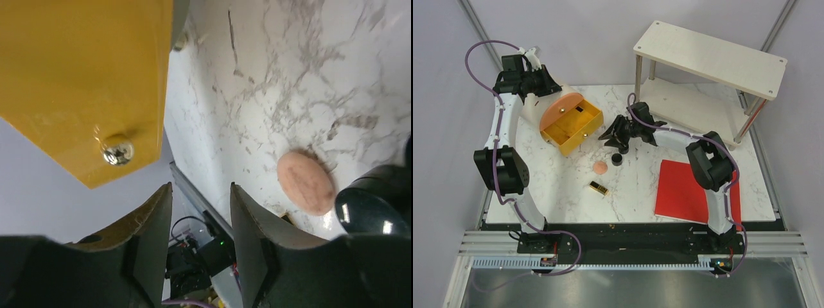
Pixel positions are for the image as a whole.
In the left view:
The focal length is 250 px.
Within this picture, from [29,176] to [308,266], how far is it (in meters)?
0.68

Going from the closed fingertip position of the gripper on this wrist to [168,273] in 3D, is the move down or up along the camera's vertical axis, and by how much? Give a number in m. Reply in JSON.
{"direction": "down", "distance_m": 0.189}

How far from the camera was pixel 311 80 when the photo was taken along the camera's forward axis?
176 millimetres

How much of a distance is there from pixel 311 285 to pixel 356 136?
0.478 ft

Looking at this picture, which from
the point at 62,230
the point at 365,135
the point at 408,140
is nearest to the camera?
the point at 408,140

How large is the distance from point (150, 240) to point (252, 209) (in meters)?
0.04

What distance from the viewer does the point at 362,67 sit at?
141 mm

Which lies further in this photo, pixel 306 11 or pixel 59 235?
pixel 59 235

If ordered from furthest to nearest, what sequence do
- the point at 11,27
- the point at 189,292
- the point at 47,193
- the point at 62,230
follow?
1. the point at 62,230
2. the point at 47,193
3. the point at 189,292
4. the point at 11,27

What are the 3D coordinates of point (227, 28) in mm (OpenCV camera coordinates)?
(22, -118, 235)

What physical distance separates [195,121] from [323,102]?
25.8cm

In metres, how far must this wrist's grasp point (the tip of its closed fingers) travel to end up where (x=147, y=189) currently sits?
0.63

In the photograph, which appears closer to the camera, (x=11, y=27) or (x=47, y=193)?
(x=11, y=27)

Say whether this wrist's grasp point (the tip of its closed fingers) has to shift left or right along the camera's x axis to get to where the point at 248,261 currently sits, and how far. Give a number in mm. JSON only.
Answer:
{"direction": "right", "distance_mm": 18}

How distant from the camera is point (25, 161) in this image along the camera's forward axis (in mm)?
560

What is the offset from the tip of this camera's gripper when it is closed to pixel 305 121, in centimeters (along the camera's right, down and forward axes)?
(8.2, -4.7, 4.8)

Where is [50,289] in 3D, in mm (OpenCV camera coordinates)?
(-23, 21, 38)

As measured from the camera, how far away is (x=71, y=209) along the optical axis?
658mm

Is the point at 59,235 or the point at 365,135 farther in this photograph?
the point at 59,235

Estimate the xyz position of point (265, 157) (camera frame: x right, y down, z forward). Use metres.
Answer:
(0.066, 0.003, 0.270)

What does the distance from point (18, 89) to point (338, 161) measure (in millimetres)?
196

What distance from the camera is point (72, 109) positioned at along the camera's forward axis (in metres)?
0.13

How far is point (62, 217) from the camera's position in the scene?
0.66m

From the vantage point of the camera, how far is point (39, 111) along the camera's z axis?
0.383ft

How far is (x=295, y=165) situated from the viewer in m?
0.21

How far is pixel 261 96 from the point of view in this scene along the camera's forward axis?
9.18 inches

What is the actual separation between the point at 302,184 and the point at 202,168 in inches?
11.63
